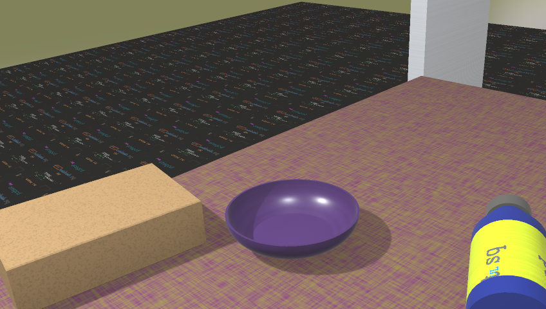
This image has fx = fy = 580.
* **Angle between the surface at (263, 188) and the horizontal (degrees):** 80
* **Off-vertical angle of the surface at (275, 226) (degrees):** 90
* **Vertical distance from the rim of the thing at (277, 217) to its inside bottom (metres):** 0.02
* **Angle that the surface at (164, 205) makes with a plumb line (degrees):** 90
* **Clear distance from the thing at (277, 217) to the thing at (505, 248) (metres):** 0.08
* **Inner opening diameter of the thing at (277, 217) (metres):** 0.10
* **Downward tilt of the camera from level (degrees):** 24
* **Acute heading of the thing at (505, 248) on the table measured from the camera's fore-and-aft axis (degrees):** 21
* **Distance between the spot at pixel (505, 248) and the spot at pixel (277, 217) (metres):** 0.18
